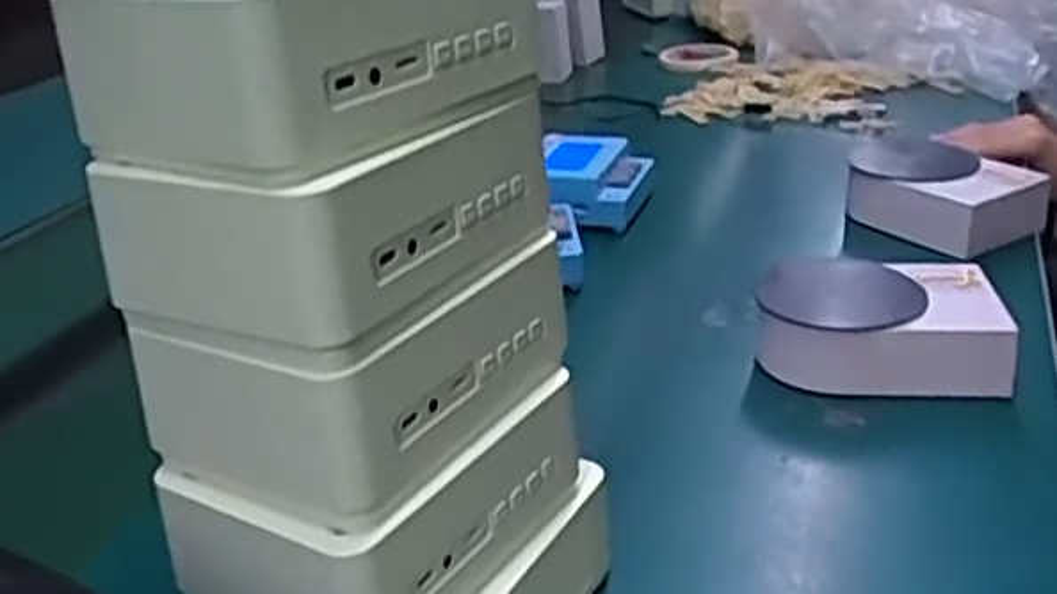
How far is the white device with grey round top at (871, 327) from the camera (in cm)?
65.9
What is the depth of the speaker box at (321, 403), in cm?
41.6
